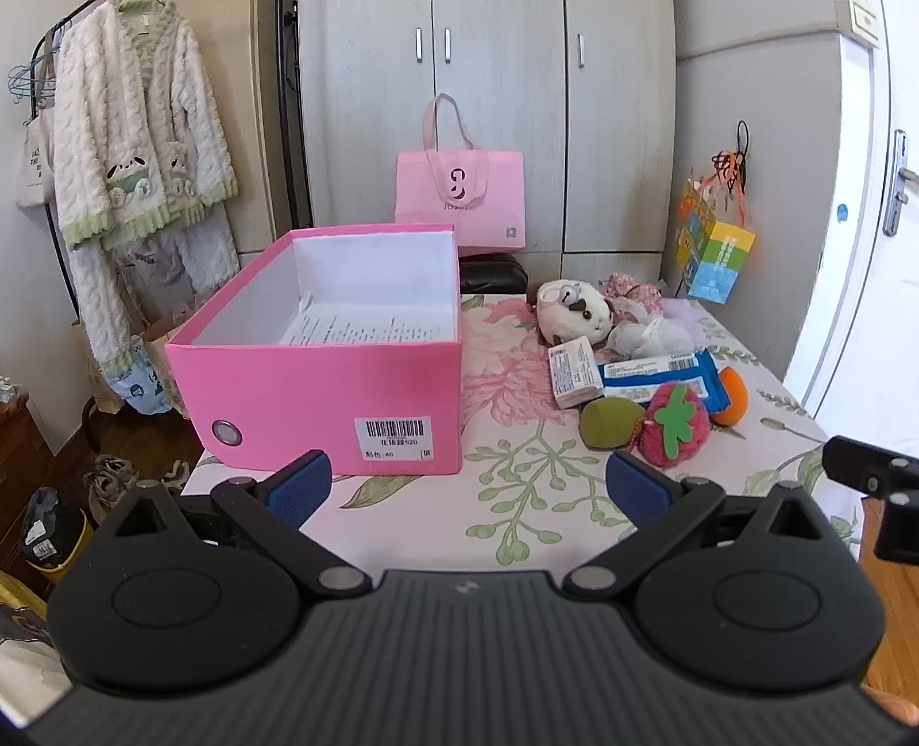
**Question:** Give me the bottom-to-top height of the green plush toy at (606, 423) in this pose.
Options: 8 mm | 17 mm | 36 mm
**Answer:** 36 mm

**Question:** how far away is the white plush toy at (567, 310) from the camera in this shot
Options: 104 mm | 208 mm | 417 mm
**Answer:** 417 mm

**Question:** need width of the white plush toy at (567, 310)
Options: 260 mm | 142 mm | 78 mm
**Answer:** 78 mm

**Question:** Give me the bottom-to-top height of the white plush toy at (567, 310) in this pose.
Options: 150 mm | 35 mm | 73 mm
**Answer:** 73 mm

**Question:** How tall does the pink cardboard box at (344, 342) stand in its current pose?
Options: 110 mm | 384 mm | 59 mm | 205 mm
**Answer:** 110 mm

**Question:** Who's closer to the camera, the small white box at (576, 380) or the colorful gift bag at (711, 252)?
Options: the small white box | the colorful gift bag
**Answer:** the small white box

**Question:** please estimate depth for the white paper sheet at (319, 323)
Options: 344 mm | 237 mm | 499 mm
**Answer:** 499 mm

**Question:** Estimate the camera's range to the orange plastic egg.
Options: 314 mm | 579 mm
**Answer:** 314 mm

